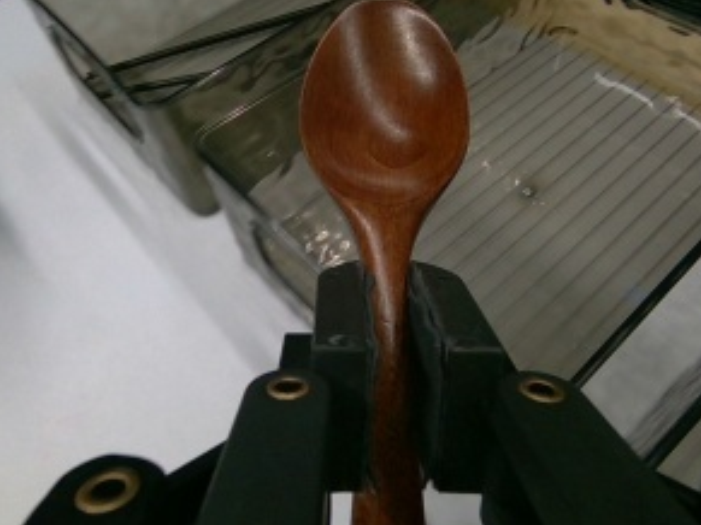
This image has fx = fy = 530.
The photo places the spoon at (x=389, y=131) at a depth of 3.8 inches.
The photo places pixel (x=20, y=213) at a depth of 11.2 inches.
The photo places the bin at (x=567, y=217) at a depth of 10.1 inches.
